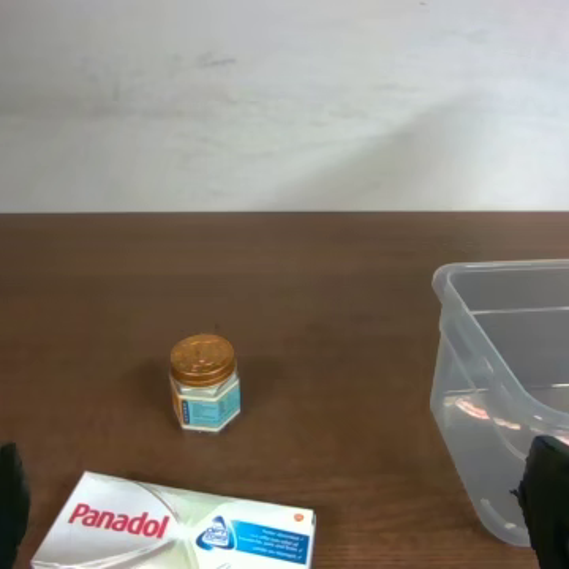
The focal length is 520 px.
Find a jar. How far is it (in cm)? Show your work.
Location: (203, 356)
Edges: (205, 334), (205, 430)
Apparent size = 430 − 334 = 96 px
Physical size ≈ 6.0 cm
Depth = focal length × physical size / apparent size = 520 × 6.0 / 96 = 32.5 cm
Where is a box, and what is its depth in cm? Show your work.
Location: (131, 523)
Edges: (56, 520), (313, 520)
Apparent size = 313 − 56 = 257 px
Physical size ≈ 12.2 cm
Depth = focal length × physical size / apparent size = 520 × 12.2 / 257 = 24.7 cm
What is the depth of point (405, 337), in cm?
41.1
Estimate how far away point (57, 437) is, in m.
0.320
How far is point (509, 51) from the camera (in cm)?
54.8
